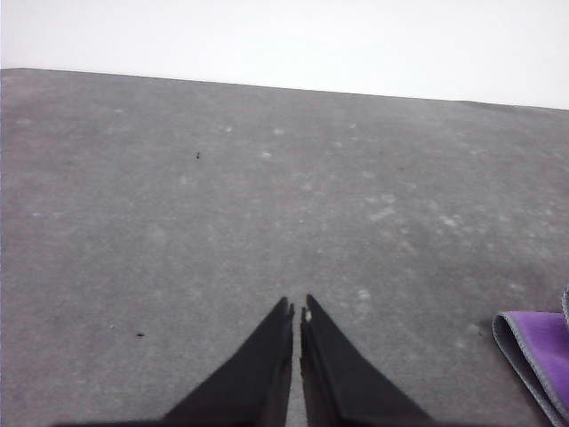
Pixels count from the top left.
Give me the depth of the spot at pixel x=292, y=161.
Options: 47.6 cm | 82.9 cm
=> 47.6 cm
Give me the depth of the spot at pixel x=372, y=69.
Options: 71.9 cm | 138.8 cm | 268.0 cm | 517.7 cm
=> 71.9 cm
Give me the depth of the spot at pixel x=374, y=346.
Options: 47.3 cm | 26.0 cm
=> 26.0 cm
